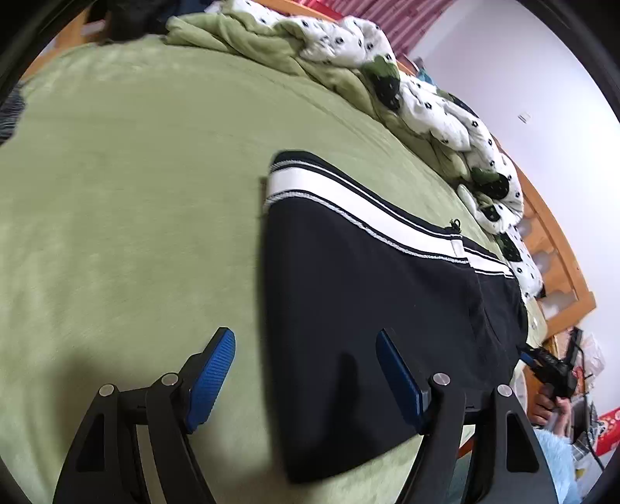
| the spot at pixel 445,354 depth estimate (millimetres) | 181 |
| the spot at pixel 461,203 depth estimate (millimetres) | 706 |
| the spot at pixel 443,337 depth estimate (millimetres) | 193 |
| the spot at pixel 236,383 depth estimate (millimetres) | 112 |
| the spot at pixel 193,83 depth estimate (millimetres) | 257 |
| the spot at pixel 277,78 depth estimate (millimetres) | 427 |
